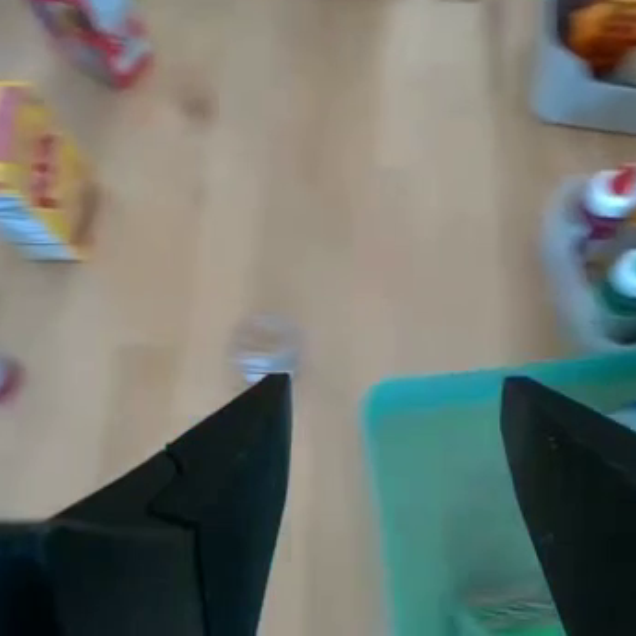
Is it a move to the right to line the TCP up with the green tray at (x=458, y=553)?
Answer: Yes
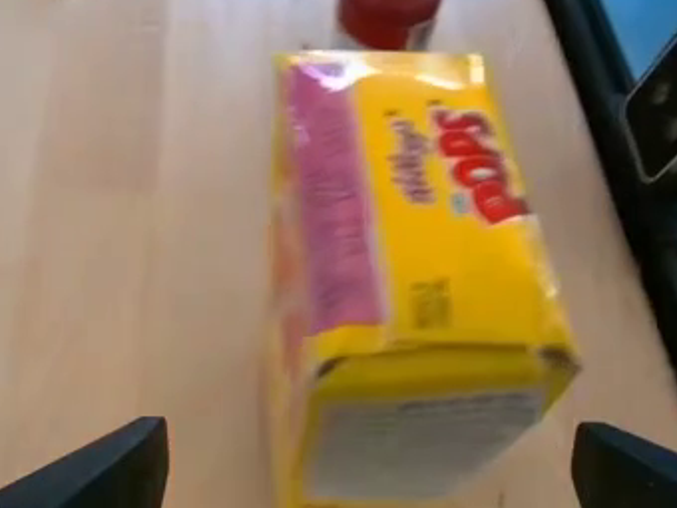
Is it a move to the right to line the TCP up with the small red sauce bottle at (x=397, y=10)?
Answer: Yes
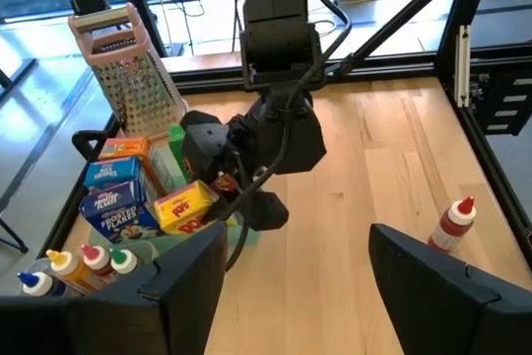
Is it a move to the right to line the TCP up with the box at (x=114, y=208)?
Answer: No
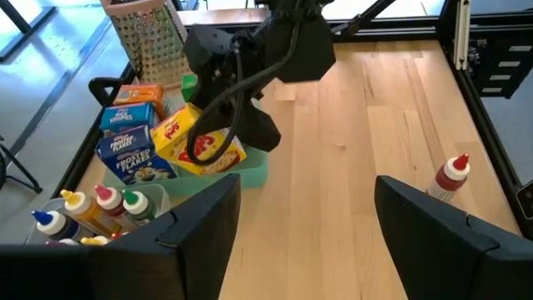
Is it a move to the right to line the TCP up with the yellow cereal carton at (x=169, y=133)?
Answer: No
